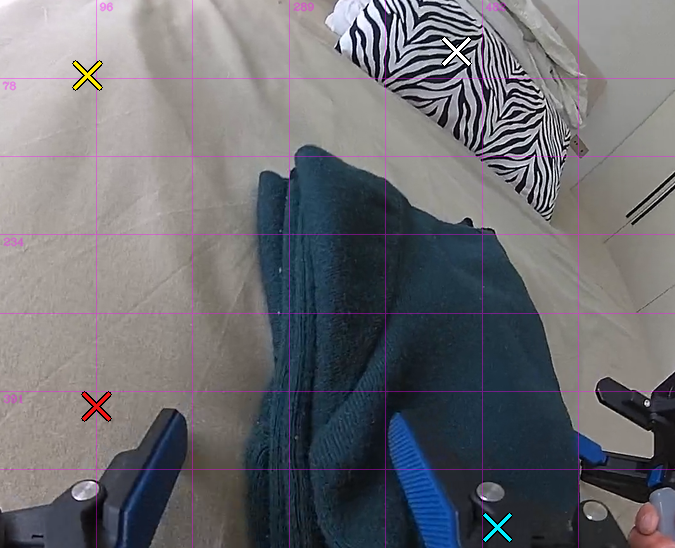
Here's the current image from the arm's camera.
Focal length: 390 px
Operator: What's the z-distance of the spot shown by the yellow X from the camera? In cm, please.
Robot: The distance from the camera to the spot shown by the yellow X is 18.7 centimeters.
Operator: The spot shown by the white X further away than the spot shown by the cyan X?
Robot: yes
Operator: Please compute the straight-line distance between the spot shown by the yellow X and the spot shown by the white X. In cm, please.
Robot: A straight line from the spot shown by the yellow X to the spot shown by the white X would be 64.7 centimeters long.
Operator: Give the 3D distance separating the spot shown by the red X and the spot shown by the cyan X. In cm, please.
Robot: Straight-line distance, the spot shown by the red X to the spot shown by the cyan X: 11.8 centimeters.
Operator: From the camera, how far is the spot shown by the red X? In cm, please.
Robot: Along the camera's viewing axis, the spot shown by the red X is 10.2 centimeters out.
